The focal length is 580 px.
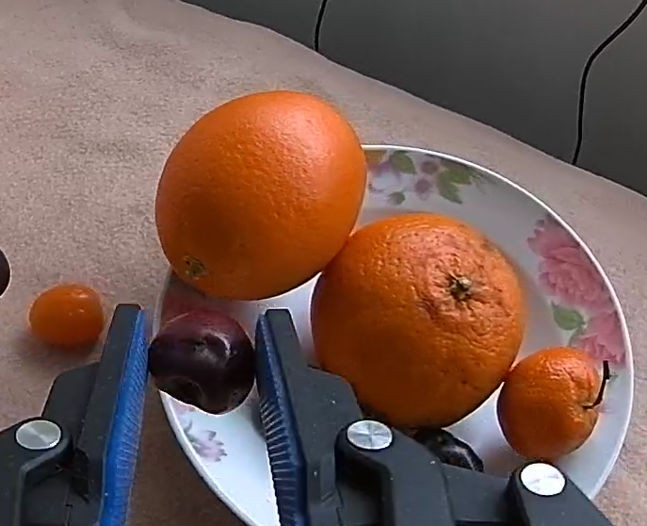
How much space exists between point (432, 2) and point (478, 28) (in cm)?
4.3

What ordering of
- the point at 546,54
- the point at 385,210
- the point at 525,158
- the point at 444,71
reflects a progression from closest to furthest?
1. the point at 385,210
2. the point at 525,158
3. the point at 546,54
4. the point at 444,71

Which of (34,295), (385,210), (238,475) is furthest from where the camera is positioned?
(385,210)

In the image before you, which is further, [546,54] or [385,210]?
[546,54]

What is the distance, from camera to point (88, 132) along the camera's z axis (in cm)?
28.3

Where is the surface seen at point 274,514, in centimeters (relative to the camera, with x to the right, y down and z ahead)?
(-1.1, 7.4, 15.9)

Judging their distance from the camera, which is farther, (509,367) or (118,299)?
(118,299)

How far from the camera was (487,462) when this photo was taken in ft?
0.646

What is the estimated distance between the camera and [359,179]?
191mm

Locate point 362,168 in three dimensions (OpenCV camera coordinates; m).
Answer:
(0.013, -0.031, 0.194)

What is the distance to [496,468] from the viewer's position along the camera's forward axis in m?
0.194

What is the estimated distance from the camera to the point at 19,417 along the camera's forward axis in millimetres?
186

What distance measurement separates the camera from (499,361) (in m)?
0.178

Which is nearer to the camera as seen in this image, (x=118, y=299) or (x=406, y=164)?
(x=118, y=299)

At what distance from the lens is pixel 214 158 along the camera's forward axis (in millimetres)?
168

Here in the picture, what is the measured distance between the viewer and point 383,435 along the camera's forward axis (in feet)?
0.291

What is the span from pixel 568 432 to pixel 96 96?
287 mm

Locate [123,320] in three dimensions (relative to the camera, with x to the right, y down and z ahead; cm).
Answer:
(-3.9, 1.2, 11.1)

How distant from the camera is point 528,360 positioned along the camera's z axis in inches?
7.27

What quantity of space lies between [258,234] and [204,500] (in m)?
0.092

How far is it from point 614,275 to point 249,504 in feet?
0.697

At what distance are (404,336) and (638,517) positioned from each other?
0.456 ft

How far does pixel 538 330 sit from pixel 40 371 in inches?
7.79
